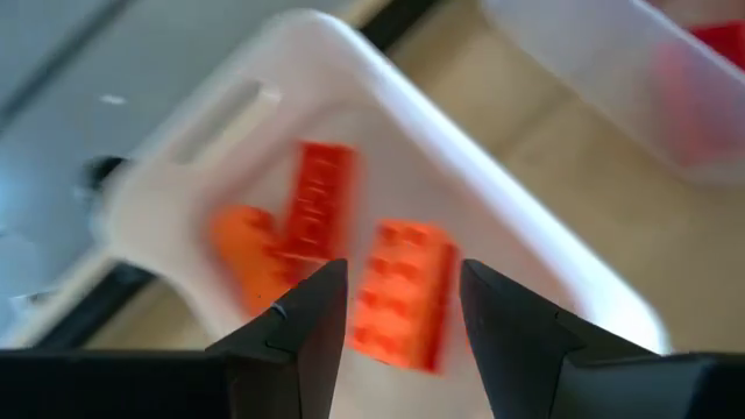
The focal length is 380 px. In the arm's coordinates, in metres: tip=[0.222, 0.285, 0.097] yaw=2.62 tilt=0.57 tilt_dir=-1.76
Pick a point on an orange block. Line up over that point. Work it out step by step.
Orange block: at (402, 297)
Going straight down, the gripper lands at: (426, 280)
Offset right in the picture ≈ -0.011 m
Offset up in the picture ≈ -0.007 m
Picture right, in the arm's axes = (cos(yaw), sin(yaw)) = (cos(2.62), sin(2.62)) = (-0.867, 0.498)
Picture up, in the arm's axes = (-sin(yaw), cos(yaw)) = (-0.498, -0.867)
Move = offset right × picture right + offset up × picture up = -0.011 × (-0.867, 0.498) + (-0.007) × (-0.498, -0.867) = (0.013, 0.001) m
Target = tip + move = (0.222, 0.285) + (0.013, 0.001) = (0.235, 0.286) m
Length of the move = √(0.013² + 0.001²) = 0.013 m
Lined up before the move (within 0.02 m)? 0.013 < 0.02, so yes
